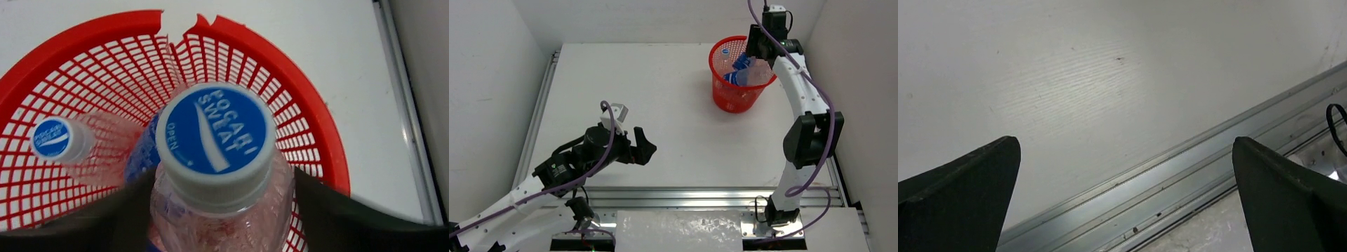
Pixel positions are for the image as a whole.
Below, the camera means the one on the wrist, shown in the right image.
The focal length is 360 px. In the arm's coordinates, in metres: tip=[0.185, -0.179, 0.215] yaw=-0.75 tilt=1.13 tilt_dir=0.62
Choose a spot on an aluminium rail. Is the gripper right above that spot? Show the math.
Aluminium rail: pixel (1209, 155)
Where the gripper would land: (1044, 162)
Error right in the image ≈ 0.193 m
Error up in the image ≈ 0.012 m
Image right, in the arm's axes = (cos(yaw), sin(yaw)) = (cos(-0.75), sin(-0.75)) = (0.732, -0.682)
Image up, in the arm's axes = (-sin(yaw), cos(yaw)) = (0.682, 0.732)
Move = error right · image right + error up · image up = 0.193 · (0.732, -0.682) + 0.012 · (0.682, 0.732) = (0.149, -0.123) m
New position = tip + move = (0.185, -0.179) + (0.149, -0.123) = (0.334, -0.302) m
Distance to move = √(0.149² + (-0.123)²) = 0.193 m
Lined up (within 0.02 m)? 0.193 ≥ 0.02, so no
